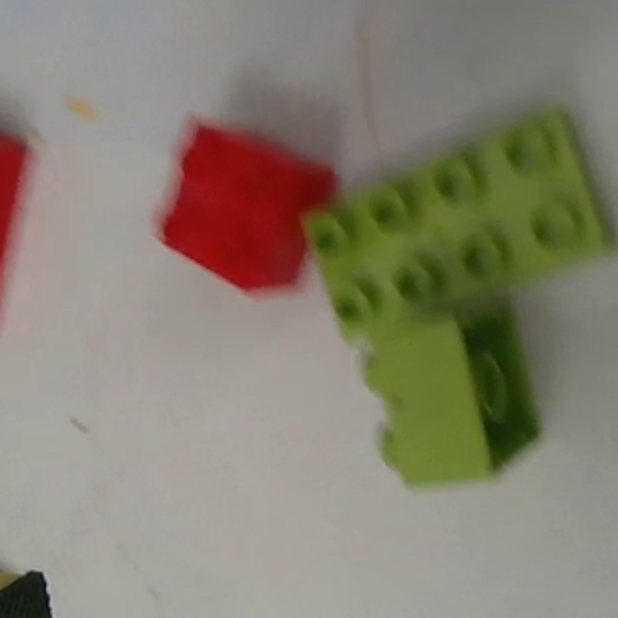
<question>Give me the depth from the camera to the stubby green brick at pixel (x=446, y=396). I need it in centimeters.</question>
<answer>It's 14.8 centimeters away.</answer>
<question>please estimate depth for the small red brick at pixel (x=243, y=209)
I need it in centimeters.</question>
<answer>Roughly 17.8 centimeters.</answer>
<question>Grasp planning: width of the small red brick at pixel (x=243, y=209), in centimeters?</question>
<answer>I'd estimate 3.4 centimeters.</answer>
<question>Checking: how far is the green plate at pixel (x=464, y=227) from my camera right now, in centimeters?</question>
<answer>It's about 16.4 centimeters away.</answer>
